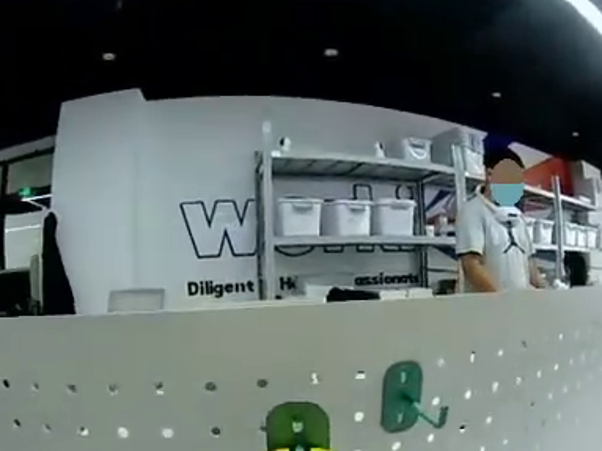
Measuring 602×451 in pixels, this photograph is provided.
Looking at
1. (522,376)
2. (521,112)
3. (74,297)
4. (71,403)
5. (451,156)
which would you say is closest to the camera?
(71,403)

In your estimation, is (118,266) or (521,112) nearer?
(118,266)

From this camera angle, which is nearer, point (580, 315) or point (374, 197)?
point (580, 315)

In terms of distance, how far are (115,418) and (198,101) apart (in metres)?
2.899

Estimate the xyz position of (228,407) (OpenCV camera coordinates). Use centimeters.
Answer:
(-3.6, 8.9, 14.3)

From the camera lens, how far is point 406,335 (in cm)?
16.4

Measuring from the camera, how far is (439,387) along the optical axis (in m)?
0.166

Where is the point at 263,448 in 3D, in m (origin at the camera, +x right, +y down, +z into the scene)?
(-0.020, 0.115, 0.144)

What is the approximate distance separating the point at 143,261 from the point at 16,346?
2526mm

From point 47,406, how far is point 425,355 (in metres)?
0.217

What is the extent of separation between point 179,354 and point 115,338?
0.034 meters

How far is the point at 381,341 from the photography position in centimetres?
16.1

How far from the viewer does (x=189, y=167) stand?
8.469ft

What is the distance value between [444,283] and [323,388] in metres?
3.362

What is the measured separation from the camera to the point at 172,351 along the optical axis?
141mm

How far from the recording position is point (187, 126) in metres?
2.604

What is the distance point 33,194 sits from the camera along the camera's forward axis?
2650mm

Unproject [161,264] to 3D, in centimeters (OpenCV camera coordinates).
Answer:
(-110.1, 27.6, 244.4)

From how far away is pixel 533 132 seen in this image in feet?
10.801

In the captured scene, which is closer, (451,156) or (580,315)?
(580,315)

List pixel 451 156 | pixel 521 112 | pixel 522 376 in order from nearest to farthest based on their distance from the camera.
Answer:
pixel 522 376 < pixel 451 156 < pixel 521 112

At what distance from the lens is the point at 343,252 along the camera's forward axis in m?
2.876

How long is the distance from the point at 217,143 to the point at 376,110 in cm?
154.5
